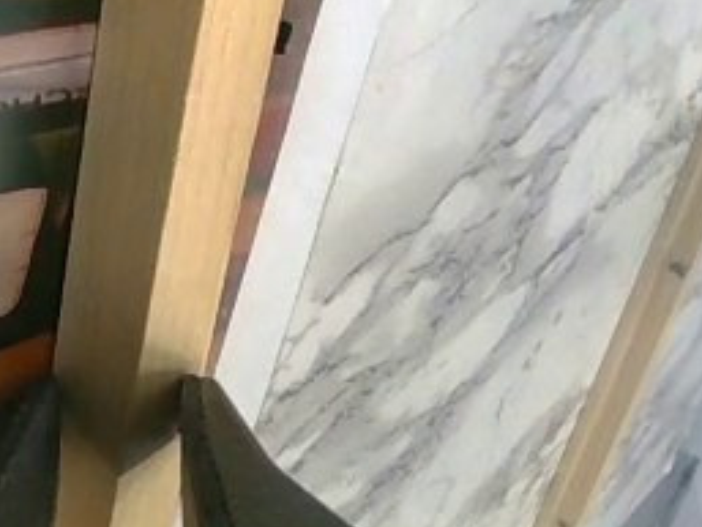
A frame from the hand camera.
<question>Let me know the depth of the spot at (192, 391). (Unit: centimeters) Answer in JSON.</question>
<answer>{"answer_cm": 13.5}</answer>
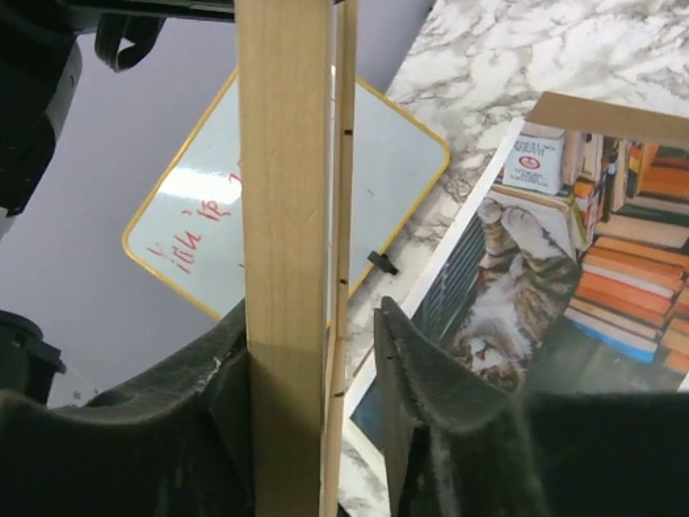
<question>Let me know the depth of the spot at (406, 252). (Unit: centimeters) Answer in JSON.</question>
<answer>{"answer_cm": 64.5}</answer>
